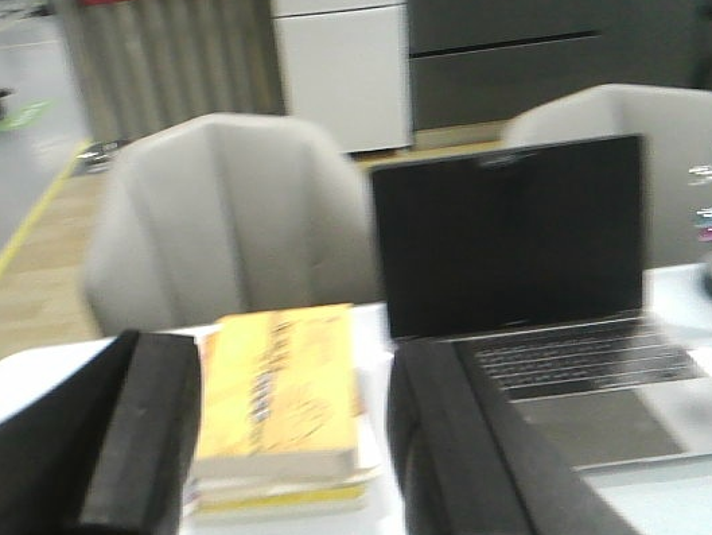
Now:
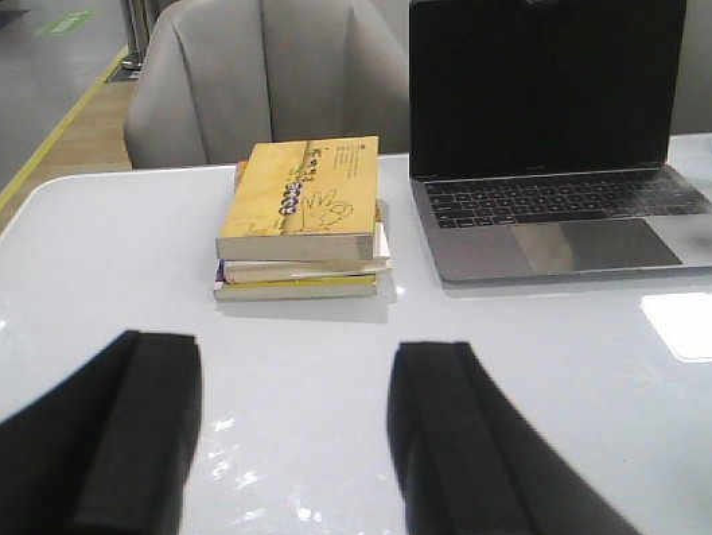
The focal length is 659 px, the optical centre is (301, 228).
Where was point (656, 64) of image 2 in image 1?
[625, 215]
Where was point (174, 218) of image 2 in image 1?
hidden
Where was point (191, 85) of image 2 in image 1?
[152, 229]
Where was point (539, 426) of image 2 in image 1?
out of view
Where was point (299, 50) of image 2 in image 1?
[261, 185]
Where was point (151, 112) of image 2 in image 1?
[110, 264]
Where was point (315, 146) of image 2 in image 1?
[285, 319]
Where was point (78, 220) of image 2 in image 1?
hidden
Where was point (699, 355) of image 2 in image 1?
out of view
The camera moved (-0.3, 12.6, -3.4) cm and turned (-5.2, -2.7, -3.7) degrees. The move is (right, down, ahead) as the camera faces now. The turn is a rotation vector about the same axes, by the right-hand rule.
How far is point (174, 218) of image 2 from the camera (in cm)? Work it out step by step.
In image 1: hidden, so can't triangulate
Depth ≈ 76.3 cm
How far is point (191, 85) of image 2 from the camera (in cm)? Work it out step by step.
In image 1: (152, 229)
Lens distortion: small
Corrected for the turn = (152, 229) rotated by (5.2, 2.7, 3.7) degrees = (186, 161)
Parallax in y = 161 - 85 = 76 px
Pixels from centre = 161 - 228 = -67 px
Depth = (focal length × move down - pixels from centre × move ahead) / parallax = (659 × 12.6 - (-67) × (-3.4)) / 76 = (8303.4 - 227.8) / 76 = 8075.6 / 76 = 106.3 cm
